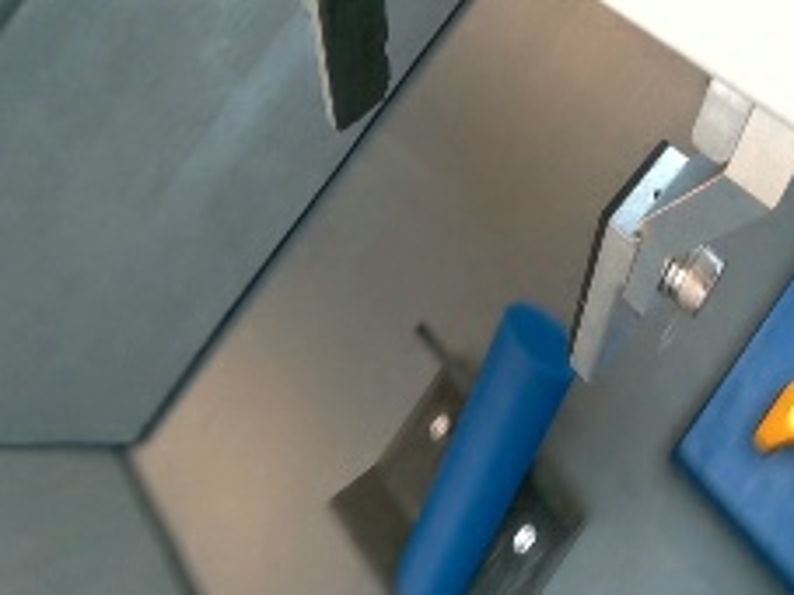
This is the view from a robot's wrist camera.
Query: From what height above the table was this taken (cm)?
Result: ~36.3 centimetres.
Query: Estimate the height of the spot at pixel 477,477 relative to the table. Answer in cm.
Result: ~9.2 centimetres.
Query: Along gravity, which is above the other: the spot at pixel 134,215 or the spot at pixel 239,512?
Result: The spot at pixel 134,215.
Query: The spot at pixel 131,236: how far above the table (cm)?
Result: ~6.0 centimetres.
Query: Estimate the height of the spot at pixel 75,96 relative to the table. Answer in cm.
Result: ~11.0 centimetres.
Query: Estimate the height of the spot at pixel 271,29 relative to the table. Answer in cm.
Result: ~6.6 centimetres.
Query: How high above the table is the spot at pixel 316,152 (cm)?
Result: ~1.8 centimetres.
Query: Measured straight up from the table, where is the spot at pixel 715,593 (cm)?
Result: ~0.0 centimetres.
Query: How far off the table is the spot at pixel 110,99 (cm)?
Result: ~9.9 centimetres.
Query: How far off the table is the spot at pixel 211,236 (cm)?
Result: ~3.3 centimetres.
